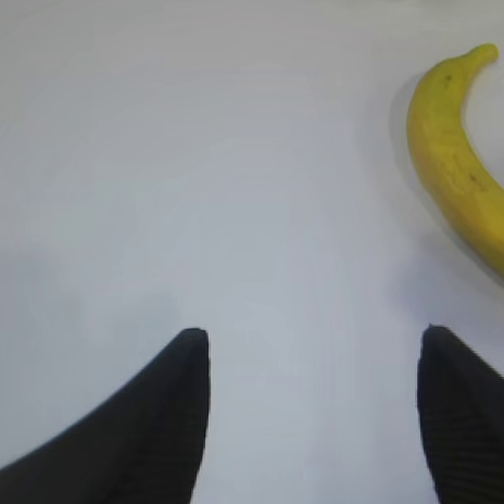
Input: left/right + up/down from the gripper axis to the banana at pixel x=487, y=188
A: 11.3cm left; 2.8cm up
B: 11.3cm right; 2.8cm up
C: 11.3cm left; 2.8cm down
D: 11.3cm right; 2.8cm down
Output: D: 11.3cm right; 2.8cm down
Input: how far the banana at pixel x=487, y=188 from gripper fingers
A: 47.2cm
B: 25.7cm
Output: B: 25.7cm
